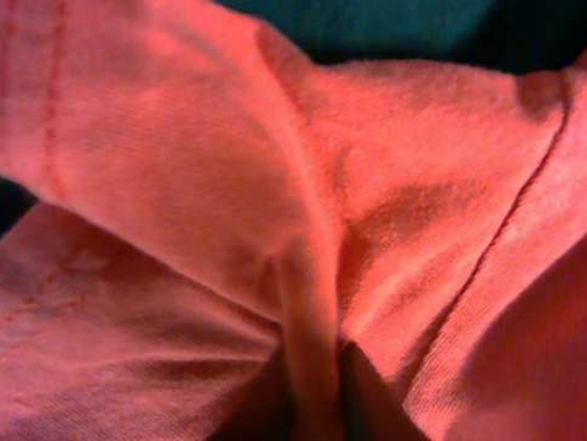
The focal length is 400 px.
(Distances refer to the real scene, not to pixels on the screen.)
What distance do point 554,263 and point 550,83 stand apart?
48 mm

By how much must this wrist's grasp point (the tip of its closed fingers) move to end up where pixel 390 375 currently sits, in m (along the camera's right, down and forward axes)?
(0.021, 0.007, 0.011)

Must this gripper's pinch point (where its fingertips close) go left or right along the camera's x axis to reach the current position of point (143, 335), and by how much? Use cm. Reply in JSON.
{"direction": "left", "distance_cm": 4.2}

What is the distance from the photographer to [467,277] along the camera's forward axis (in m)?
0.098

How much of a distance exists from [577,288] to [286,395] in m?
0.086

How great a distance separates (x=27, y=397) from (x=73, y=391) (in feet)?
0.036

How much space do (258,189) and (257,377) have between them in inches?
1.49

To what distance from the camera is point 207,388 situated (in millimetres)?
103

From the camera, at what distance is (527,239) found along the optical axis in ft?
0.313

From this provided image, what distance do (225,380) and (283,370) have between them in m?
0.031

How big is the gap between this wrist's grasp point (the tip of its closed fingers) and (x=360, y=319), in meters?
0.015

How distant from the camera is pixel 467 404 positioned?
0.111m

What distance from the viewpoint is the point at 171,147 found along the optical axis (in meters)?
0.083

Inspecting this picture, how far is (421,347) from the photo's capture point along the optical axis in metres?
0.104

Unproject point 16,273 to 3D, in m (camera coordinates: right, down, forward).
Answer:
(-0.065, 0.012, 0.096)

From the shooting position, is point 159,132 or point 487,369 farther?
point 487,369

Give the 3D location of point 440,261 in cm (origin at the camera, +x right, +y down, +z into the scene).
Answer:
(3.6, 1.0, 9.5)

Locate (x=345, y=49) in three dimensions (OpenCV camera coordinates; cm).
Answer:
(1.1, -3.6, 8.2)

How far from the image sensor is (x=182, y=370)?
10.2cm

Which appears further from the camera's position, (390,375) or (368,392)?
(390,375)

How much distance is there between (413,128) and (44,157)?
0.076 metres

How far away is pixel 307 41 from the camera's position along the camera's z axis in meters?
0.082

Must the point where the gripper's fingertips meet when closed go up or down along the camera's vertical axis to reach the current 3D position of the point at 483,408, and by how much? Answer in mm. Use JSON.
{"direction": "down", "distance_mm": 20}

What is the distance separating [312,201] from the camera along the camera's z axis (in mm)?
88
